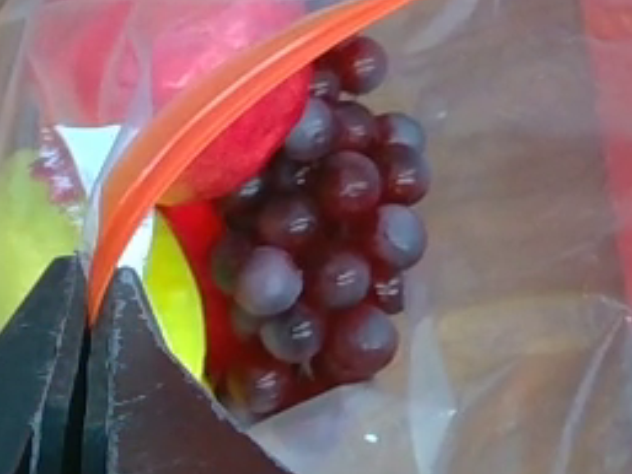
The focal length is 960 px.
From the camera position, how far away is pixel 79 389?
98mm

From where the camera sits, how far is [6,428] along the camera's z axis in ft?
0.27

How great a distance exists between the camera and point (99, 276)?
0.12m

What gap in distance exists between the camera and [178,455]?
7.9cm

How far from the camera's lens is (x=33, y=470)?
0.08 m

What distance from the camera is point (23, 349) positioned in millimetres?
102

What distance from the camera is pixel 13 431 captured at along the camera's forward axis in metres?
0.08

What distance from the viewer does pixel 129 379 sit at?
97mm
